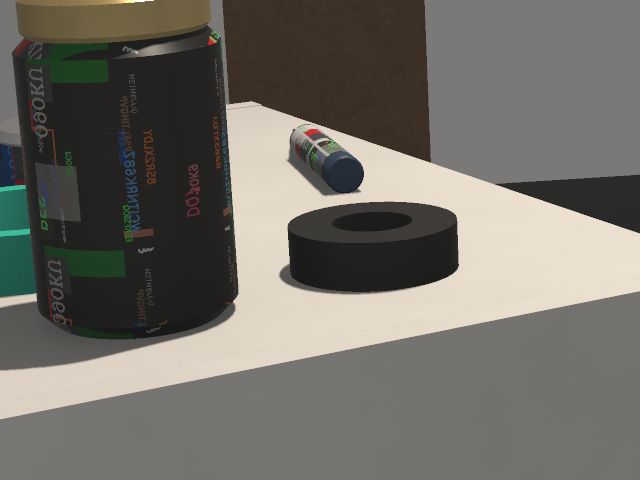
distance from camera to the marker at pixel 327,158 (cm)?
Answer:
79.9 cm
Is point 381,31 at a shallower depth than point 322,275?
Answer:
No
What is the Euclidean distance between the marker at pixel 327,158 and the jar at pixel 125,165 (cm)?
Answer:
23.9 cm
Please tell me the depth of the jar at pixel 125,165 as seen from the camera. I need it in cm.
Answer:
57.0 cm
What's the camera depth reading for point 27,474 (cm)?
Answer:
52.5 cm
Now find how far point 507,250 is from point 27,474. I need it in cm.
Answer:
23.8 cm
How far away from the viewer does point 402,440 sit (cm)?
Answer:
58.2 cm
